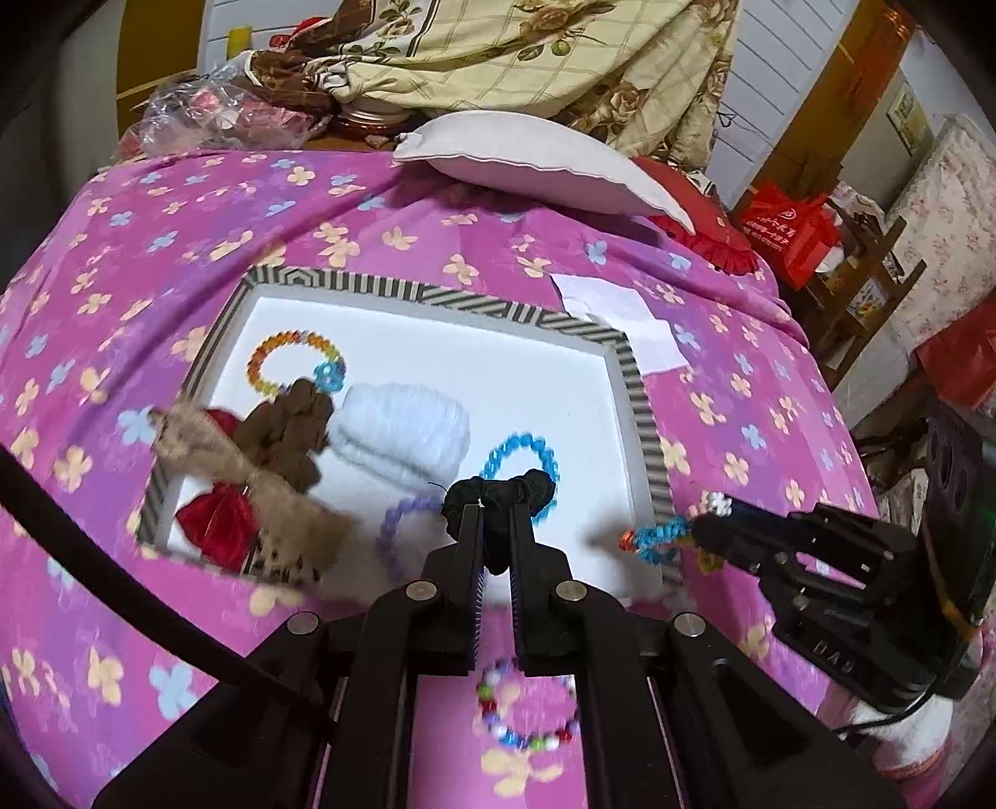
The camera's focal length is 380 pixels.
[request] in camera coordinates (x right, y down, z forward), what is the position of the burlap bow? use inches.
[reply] (-4.0, 2.2, 6.8)
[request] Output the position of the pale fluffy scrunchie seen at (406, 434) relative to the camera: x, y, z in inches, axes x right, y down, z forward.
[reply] (-2.1, 0.3, 8.3)
